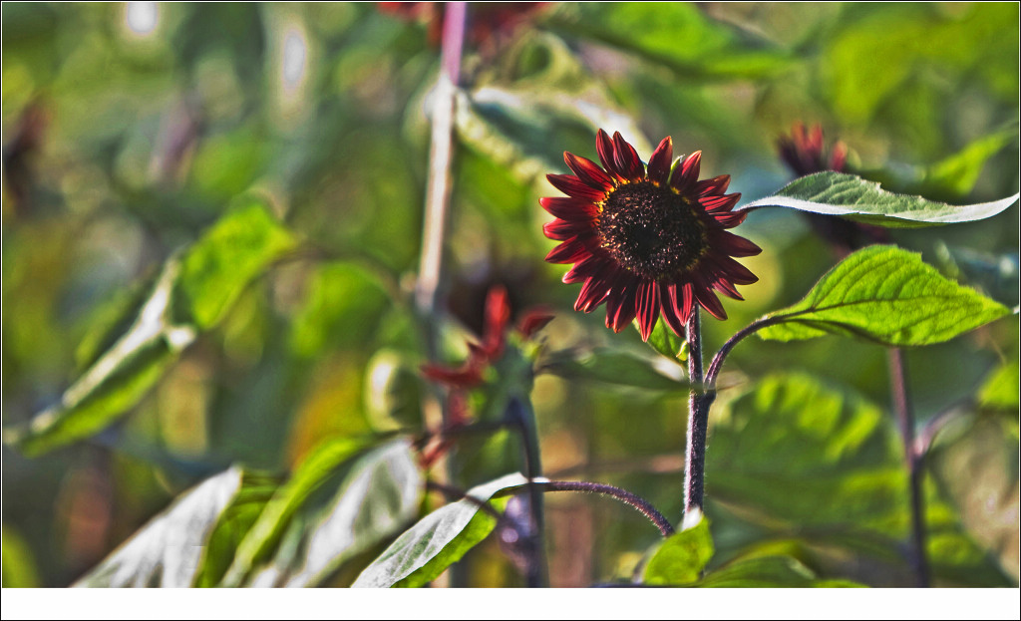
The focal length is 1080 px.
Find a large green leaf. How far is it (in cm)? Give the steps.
Position in the image: (885, 303)
Edges: (767, 316), (1006, 307)
Size in pixels = sqrt((1006 - 767)**2 + (316 - 307)**2) = 239 px
Real size ~ 13.5 cm
Depth = focal length * real size / size in pixels = 1080 * 13.5 / 239 = 61.0 cm
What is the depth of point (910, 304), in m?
0.609
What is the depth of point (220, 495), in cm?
76.5
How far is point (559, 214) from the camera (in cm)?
60.9
